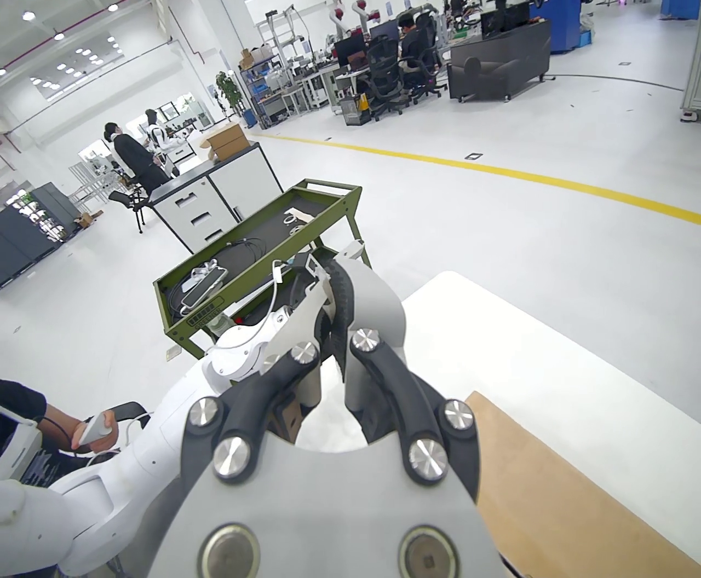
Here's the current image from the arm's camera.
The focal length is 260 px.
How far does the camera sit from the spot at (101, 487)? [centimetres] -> 31.9 cm.
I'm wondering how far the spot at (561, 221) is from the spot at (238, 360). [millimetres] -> I get 1828 mm.
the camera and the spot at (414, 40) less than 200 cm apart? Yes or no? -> No
